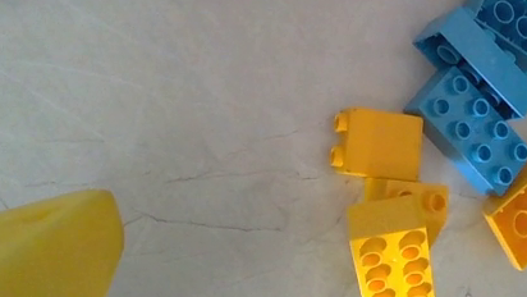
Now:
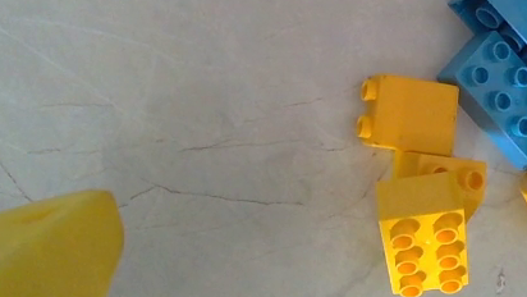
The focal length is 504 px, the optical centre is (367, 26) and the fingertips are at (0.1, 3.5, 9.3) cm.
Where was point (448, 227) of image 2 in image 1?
[412, 244]
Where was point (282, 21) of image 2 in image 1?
[260, 60]
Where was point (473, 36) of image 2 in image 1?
[436, 71]
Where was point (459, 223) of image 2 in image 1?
[423, 240]
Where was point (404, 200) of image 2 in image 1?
[372, 221]
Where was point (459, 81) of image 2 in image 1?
[423, 112]
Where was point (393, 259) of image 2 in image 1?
[363, 277]
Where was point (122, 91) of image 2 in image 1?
[113, 127]
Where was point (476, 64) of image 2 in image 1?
[438, 97]
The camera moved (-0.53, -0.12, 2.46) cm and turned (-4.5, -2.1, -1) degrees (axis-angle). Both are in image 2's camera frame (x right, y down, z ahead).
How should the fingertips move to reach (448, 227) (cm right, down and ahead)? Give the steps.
Same point in image 1: (412, 244)
Lens distortion: small
With the camera's turn undone = (412, 244) rotated by (4.5, 2.1, 1) degrees = (426, 200)
Disparity in y = 200 - 227 = -27 px
Pixels from centre = 200 - 26 = 174 px
Depth = (focal length × move down - pixels from centre × move ahead) / disparity = (504 × (-0.12) - 174 × 2.46) / (-27) = (-60.48 - 428.04) / (-27) = -488.52 / (-27) = 18.1 cm
Right of the camera = (x - centre x) × depth / focal length = (448 - 367) × 18.1 / 504 = 2.9 cm
Down from the camera = (y - centre y) × depth / focal length = (227 - 26) × 18.1 / 504 = 7.2 cm
From the fingertips = (right, down, depth) - fingertips = (2.9, 7.2, 18.1) - (0.1, 3.5, 9.3) = (2.8, 3.7, 8.8) cm
Between the fingers? no
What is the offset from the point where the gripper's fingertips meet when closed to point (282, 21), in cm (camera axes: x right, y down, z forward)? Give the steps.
Same point in image 1: (260, 60)
Lens distortion: small
With the camera's turn undone = (260, 60) rotated by (4.5, 2.1, 1) degrees = (279, 19)
Disparity in x = 279 - 282 = -3 px, too small to triangulate
Depth by eye ≈ 22.4 cm
Right of the camera = (x - centre x) × depth / focal length = (282 - 367) × 22.4 / 504 = -3.8 cm
Down from the camera = (y - centre y) × depth / focal length = (21 - 26) × 22.4 / 504 = -0.2 cm
From the fingertips = (right, down, depth) - fingertips = (-3.8, -0.2, 22.4) - (0.1, 3.5, 9.3) = (-3.9, -3.7, 13.1) cm
Between the fingers? no
